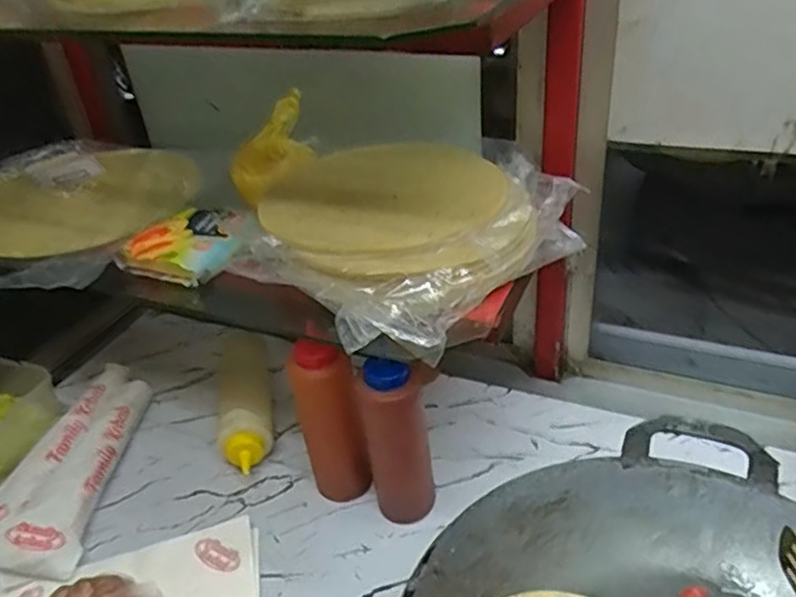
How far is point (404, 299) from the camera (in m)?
0.546
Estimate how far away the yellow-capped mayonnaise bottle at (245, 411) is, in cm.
81.2
